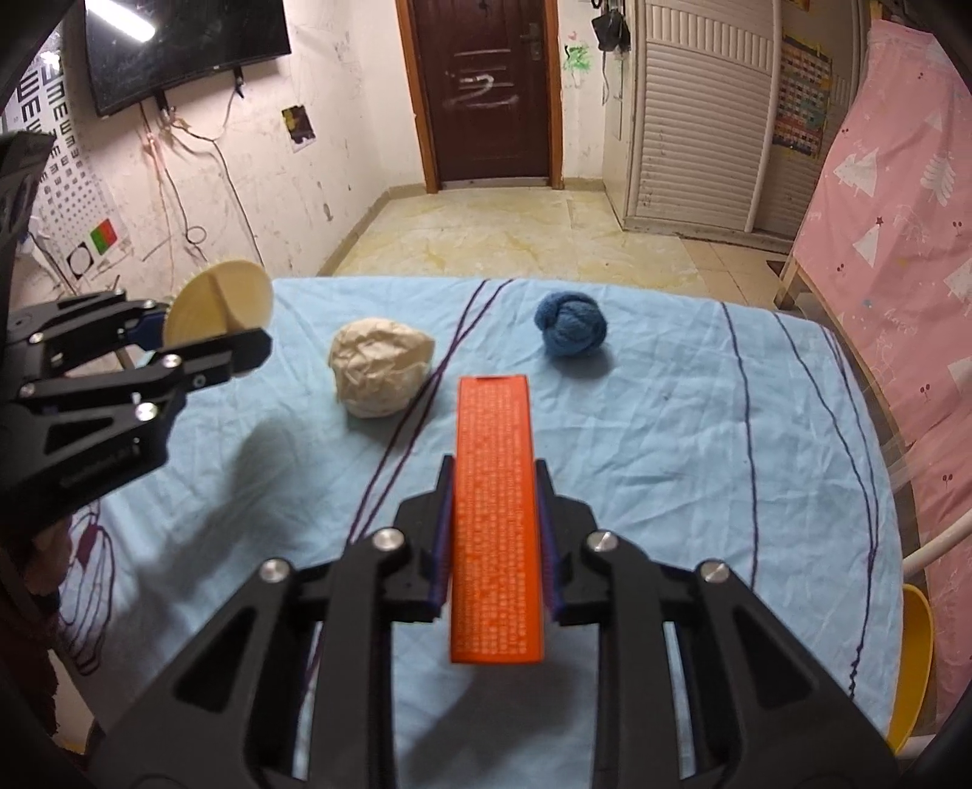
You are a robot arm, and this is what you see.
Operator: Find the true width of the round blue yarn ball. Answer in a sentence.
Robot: Width-wise, the round blue yarn ball comes in at 32 millimetres.
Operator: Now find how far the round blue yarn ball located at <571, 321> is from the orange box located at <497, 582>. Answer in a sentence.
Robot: The orange box located at <497, 582> and the round blue yarn ball located at <571, 321> sit about 129 millimetres from each other.
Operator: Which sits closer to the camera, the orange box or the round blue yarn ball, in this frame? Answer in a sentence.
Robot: Measured from the camera, the closer of the orange box and the round blue yarn ball is the orange box.
